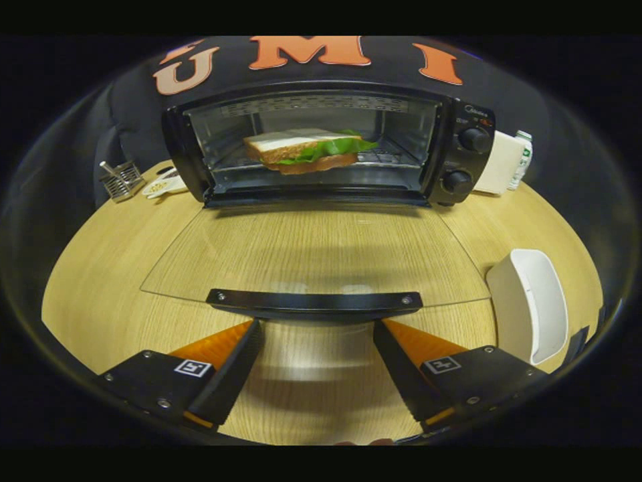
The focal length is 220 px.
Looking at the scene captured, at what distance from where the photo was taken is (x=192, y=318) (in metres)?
0.17

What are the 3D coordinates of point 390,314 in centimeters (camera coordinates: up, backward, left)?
(-6.7, -15.9, -5.6)

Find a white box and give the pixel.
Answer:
[502, 165]

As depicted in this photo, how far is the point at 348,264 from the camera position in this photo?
0.705 ft

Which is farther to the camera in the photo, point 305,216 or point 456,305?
point 305,216

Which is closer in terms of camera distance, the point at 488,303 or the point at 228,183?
the point at 488,303

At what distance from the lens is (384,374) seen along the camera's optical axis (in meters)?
0.13

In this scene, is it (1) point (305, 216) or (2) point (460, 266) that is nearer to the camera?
(2) point (460, 266)

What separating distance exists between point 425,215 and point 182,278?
0.32m

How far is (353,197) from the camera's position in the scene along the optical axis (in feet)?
0.84

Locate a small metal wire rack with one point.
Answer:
(122, 179)

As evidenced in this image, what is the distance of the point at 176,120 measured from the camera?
0.559ft

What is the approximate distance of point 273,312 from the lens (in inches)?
6.30

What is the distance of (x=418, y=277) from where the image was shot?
0.659ft

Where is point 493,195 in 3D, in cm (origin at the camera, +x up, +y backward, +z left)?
(11.0, -33.3, -35.1)

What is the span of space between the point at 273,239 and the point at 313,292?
91mm

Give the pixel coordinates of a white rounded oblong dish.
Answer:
(529, 305)

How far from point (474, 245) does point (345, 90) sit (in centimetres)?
26.0

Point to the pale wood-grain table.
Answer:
(104, 268)

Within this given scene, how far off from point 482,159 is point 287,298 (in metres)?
0.27

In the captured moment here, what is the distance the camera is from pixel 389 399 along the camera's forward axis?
0.368 ft

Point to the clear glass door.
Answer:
[315,258]
